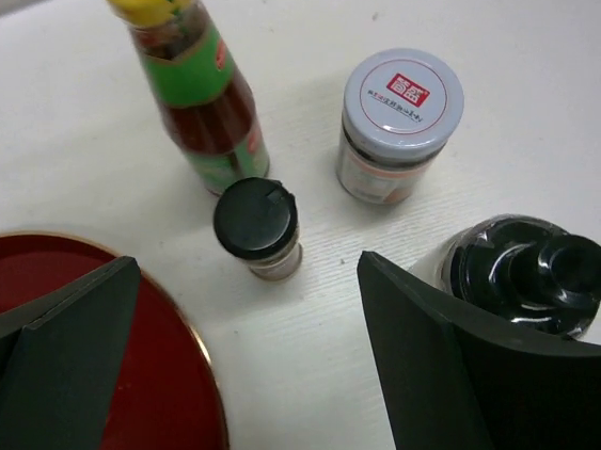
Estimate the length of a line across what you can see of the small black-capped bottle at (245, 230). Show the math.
True size: about 3.9 cm
Opposite edges: (215, 234), (298, 224)
Size in the image = sqrt((298 - 215)^2 + (234 - 224)^2) = 84 px
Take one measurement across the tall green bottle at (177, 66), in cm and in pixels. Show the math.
True size: about 3.7 cm
Opposite edges: (148, 80), (225, 46)
Size in the image = sqrt((225 - 148)^2 + (80 - 46)^2) = 84 px
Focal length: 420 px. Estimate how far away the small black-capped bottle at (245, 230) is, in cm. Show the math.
Distance = focal length * true size / size in the image = 420 * 3.9 / 84 = 19.5 cm
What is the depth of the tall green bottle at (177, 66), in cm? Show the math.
Distance = focal length * true size / size in the image = 420 * 3.7 / 84 = 18.5 cm
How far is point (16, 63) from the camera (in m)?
0.380
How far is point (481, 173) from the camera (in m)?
0.298
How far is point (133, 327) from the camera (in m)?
0.293
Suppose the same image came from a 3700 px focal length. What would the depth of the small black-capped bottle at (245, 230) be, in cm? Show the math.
Distance = focal length * true size / size in the image = 3700 * 3.9 / 84 = 171.8 cm
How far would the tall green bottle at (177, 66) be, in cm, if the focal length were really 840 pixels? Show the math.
Distance = focal length * true size / size in the image = 840 * 3.7 / 84 = 37.0 cm
